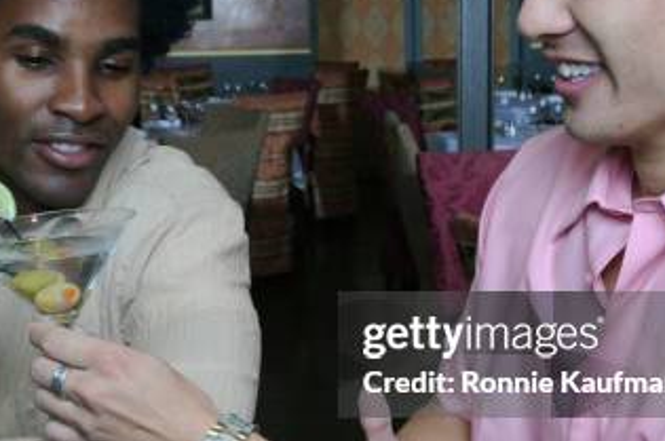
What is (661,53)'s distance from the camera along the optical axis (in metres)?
1.29

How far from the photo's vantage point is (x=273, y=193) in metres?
8.67

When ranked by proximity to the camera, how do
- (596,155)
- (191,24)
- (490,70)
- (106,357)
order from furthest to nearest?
1. (490,70)
2. (191,24)
3. (596,155)
4. (106,357)

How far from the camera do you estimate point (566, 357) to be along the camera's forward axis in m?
1.53

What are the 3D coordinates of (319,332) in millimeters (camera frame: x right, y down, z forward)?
(-69, 598, 7105)

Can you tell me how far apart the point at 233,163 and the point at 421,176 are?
3.60 metres

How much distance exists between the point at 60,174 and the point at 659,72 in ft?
2.46

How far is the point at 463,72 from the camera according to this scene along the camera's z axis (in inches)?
159

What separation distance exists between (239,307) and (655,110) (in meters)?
0.55

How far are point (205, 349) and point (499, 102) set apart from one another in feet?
20.5

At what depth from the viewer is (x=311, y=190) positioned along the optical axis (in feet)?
36.0

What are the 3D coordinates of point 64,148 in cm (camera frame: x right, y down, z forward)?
(-34, -9, 165)

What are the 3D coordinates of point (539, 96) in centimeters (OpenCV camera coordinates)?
(124, -75, 810)

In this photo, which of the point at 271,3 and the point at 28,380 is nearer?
the point at 28,380

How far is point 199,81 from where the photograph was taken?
1252 centimetres

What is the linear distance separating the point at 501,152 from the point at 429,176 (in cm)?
22

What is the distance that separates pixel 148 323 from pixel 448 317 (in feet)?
5.43

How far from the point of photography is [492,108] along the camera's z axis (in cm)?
415

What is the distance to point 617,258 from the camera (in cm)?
147

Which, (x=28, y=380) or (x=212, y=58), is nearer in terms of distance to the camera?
(x=28, y=380)

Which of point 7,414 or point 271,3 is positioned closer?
point 7,414

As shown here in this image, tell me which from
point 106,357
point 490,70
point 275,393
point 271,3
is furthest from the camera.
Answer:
point 271,3

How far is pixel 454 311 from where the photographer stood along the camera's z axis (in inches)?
129
